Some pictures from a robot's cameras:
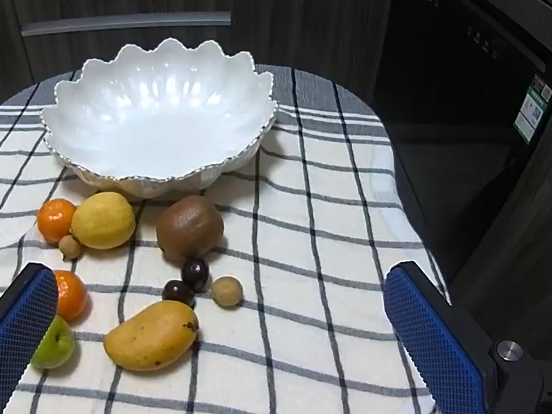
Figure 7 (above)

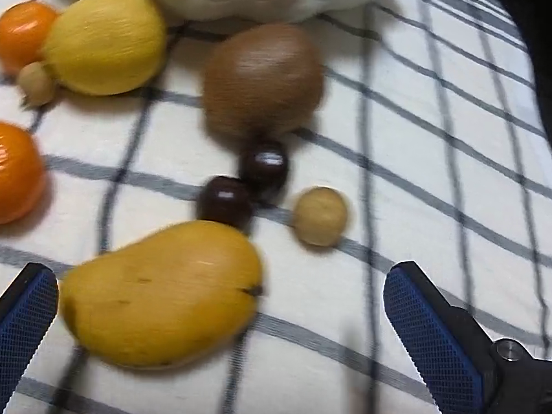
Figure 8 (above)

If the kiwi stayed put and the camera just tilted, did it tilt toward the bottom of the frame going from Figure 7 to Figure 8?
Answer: yes
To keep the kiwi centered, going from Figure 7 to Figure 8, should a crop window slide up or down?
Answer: up
